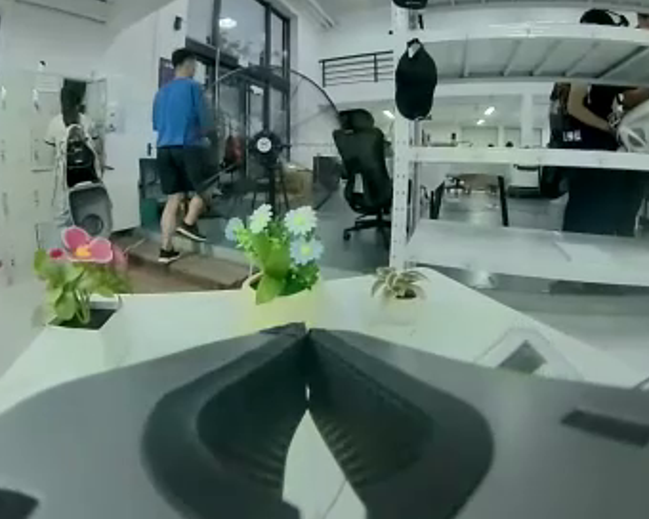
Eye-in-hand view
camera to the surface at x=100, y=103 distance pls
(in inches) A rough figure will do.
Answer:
78 in
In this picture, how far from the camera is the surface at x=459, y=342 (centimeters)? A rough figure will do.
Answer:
36 cm
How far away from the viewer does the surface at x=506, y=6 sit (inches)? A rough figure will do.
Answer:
40 in
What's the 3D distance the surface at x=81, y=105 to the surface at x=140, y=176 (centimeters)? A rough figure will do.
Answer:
100 cm
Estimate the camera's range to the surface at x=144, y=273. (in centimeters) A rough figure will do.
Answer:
216 cm
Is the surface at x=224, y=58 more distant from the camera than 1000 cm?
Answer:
no
